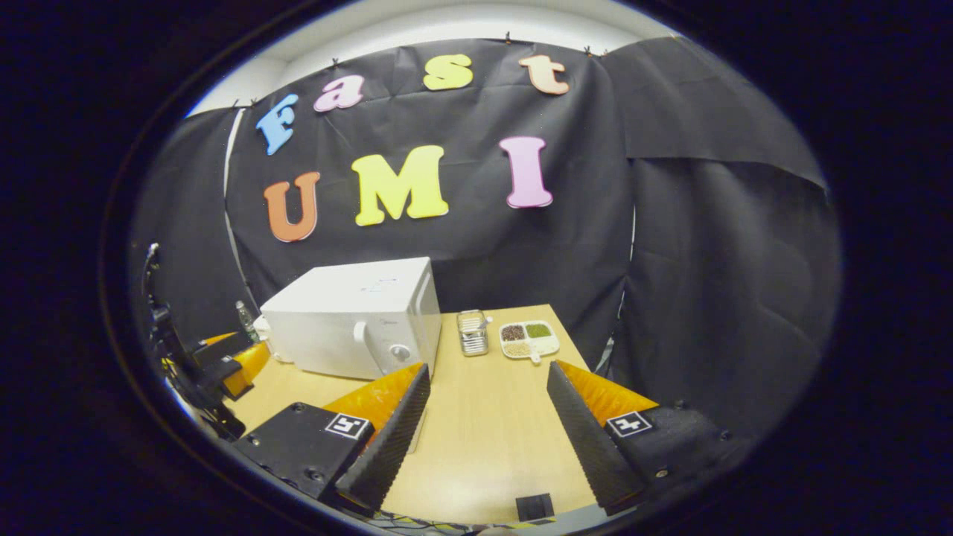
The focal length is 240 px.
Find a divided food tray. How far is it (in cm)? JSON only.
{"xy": [529, 339], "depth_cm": 65.0}
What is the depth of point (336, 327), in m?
0.428
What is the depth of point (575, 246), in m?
0.875
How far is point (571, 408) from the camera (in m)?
0.092
